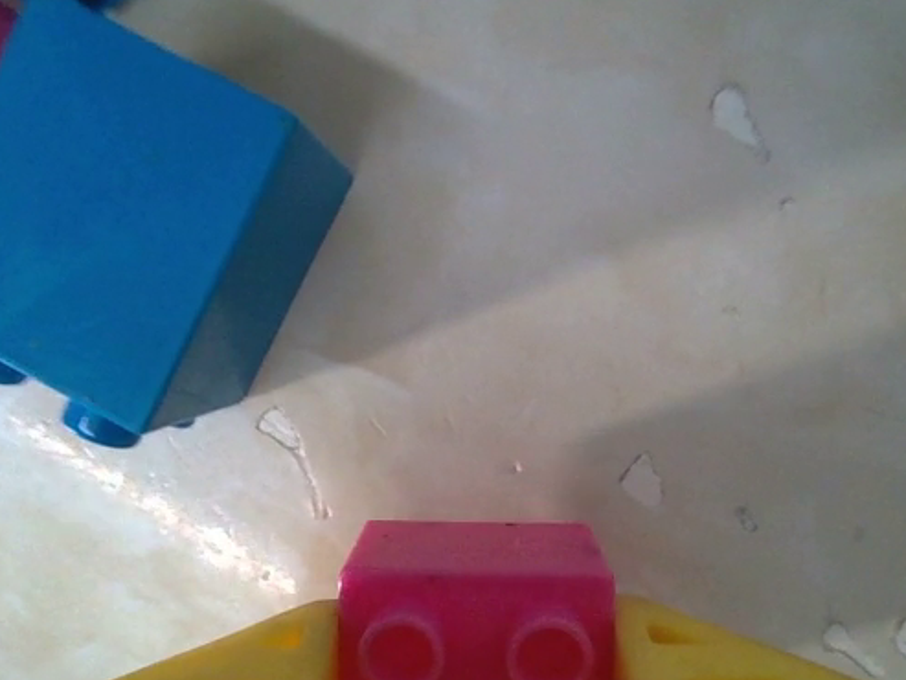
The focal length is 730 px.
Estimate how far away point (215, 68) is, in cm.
10.6
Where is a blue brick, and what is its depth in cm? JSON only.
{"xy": [133, 221], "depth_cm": 7.6}
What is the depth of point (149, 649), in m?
0.11
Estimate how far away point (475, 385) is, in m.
0.11
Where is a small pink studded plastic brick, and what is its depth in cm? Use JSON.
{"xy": [475, 625], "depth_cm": 8.0}
